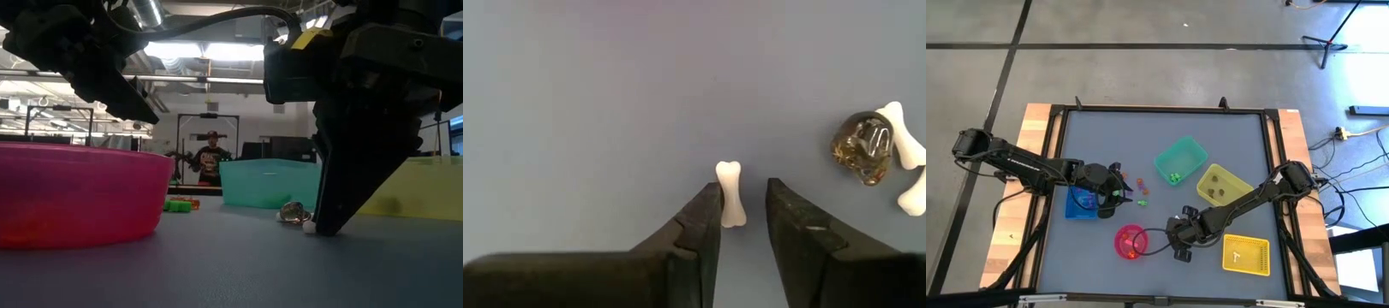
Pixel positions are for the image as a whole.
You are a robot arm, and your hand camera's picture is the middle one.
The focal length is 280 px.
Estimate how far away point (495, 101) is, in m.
0.117
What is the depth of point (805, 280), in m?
0.071
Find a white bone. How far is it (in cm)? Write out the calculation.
Position in the image: (731, 193)
Edges: (727, 162), (734, 226)
Size in pixels = √((734 − 727)² + (226 − 162)²) = 64 px
Physical size ≈ 2.4 cm
Distance = focal length × physical size / size in pixels = 280 × 2.4 / 64 = 10.5 cm
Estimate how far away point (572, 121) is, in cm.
11.3
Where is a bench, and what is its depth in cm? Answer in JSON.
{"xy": [571, 103], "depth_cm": 11.3}
